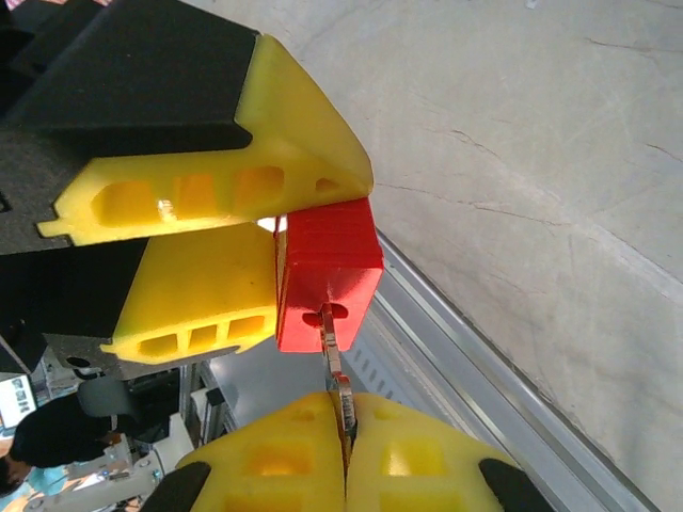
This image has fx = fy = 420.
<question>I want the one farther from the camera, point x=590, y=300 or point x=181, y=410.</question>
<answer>point x=181, y=410</answer>
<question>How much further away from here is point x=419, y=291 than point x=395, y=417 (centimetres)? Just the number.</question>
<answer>21.4</answer>
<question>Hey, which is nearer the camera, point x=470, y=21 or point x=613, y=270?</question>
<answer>point x=613, y=270</answer>
